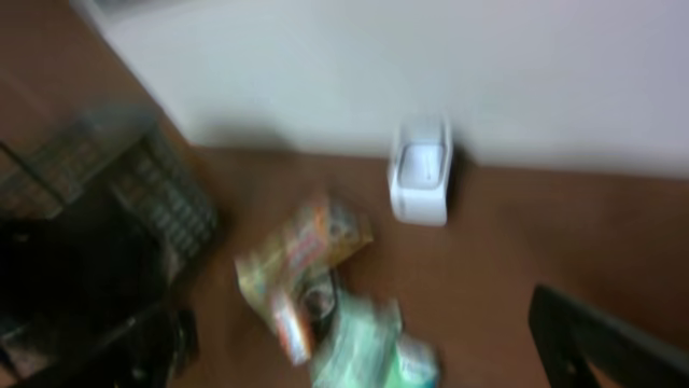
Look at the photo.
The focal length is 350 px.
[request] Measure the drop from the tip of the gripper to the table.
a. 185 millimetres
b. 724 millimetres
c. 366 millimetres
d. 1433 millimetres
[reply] c
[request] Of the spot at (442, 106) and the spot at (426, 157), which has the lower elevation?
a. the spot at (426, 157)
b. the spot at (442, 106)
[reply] a
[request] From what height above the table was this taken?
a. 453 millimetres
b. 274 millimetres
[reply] a
